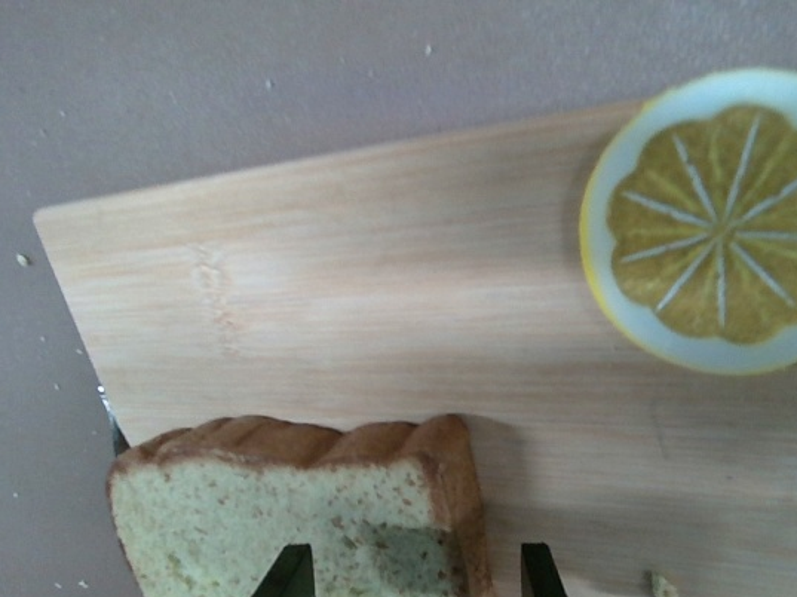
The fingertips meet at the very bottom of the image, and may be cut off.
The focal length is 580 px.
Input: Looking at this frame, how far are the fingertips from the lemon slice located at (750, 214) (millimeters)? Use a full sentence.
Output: The lemon slice located at (750, 214) lies roughly 123 mm from the fingertips.
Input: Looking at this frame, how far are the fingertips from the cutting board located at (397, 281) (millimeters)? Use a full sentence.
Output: The cutting board located at (397, 281) lies roughly 81 mm from the fingertips.
